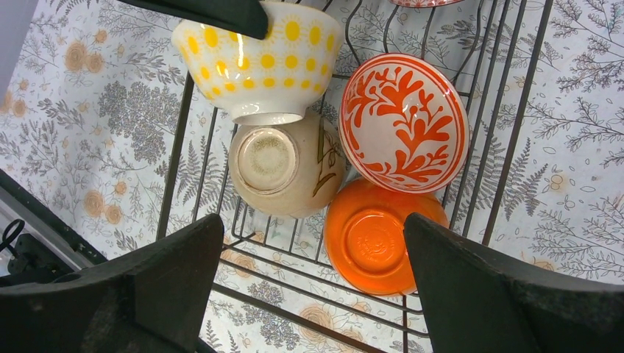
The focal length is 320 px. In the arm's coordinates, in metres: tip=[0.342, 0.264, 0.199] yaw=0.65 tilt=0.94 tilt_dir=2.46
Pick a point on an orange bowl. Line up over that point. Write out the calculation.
Orange bowl: at (369, 211)
Going straight down, the gripper lands at: (360, 206)
Error right in the image: about 0.008 m
Error up in the image: about -0.004 m
Image right, in the arm's axes = (cos(yaw), sin(yaw)) = (cos(0.65), sin(0.65)) = (0.796, 0.605)
Image up, in the arm's axes = (-sin(yaw), cos(yaw)) = (-0.605, 0.796)
Move = error right * image right + error up * image up = 0.008 * (0.796, 0.605) + (-0.004) * (-0.605, 0.796) = (0.009, 0.002) m
New position = tip + move = (0.342, 0.264) + (0.009, 0.002) = (0.351, 0.266) m
Length of the move = sqrt(0.009^2 + 0.002^2) = 0.009 m
Lined up before the move (within 0.02 m)? 0.009 < 0.02, so yes
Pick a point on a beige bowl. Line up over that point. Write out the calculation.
Beige bowl: at (287, 157)
Going straight down, the gripper lands at: (360, 206)
Error right in the image: about -0.059 m
Error up in the image: about 0.041 m
Image right, in the arm's axes = (cos(yaw), sin(yaw)) = (cos(0.65), sin(0.65)) = (0.796, 0.605)
Image up, in the arm's axes = (-sin(yaw), cos(yaw)) = (-0.605, 0.796)
Move = error right * image right + error up * image up = -0.059 * (0.796, 0.605) + 0.041 * (-0.605, 0.796) = (-0.072, -0.003) m
New position = tip + move = (0.342, 0.264) + (-0.072, -0.003) = (0.270, 0.261) m
Length of the move = sqrt((-0.072)^2 + (-0.003)^2) = 0.072 m
Lined up before the move (within 0.02 m)? 0.072 >= 0.02, so no
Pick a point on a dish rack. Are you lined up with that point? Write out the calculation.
Dish rack: at (488, 21)
Going straight down, the gripper lands at: (360, 206)
Error right in the image: about 0.111 m
Error up in the image: about 0.169 m
Image right, in the arm's axes = (cos(yaw), sin(yaw)) = (cos(0.65), sin(0.65)) = (0.796, 0.605)
Image up, in the arm's axes = (-sin(yaw), cos(yaw)) = (-0.605, 0.796)
Move = error right * image right + error up * image up = 0.111 * (0.796, 0.605) + 0.169 * (-0.605, 0.796) = (-0.014, 0.202) m
New position = tip + move = (0.342, 0.264) + (-0.014, 0.202) = (0.328, 0.466) m
Length of the move = sqrt((-0.014)^2 + 0.202^2) = 0.202 m
Lined up (within 0.02 m)? 0.202 >= 0.02, so no
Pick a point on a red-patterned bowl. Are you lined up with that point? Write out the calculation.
Red-patterned bowl: at (404, 118)
Going straight down, the gripper lands at: (360, 206)
Error right in the image: about 0.035 m
Error up in the image: about 0.080 m
Image right, in the arm's axes = (cos(yaw), sin(yaw)) = (cos(0.65), sin(0.65)) = (0.796, 0.605)
Image up, in the arm's axes = (-sin(yaw), cos(yaw)) = (-0.605, 0.796)
Move = error right * image right + error up * image up = 0.035 * (0.796, 0.605) + 0.080 * (-0.605, 0.796) = (-0.021, 0.085) m
New position = tip + move = (0.342, 0.264) + (-0.021, 0.085) = (0.321, 0.349) m
Length of the move = sqrt((-0.021)^2 + 0.085^2) = 0.088 m
Lined up (within 0.02 m)? 0.088 >= 0.02, so no
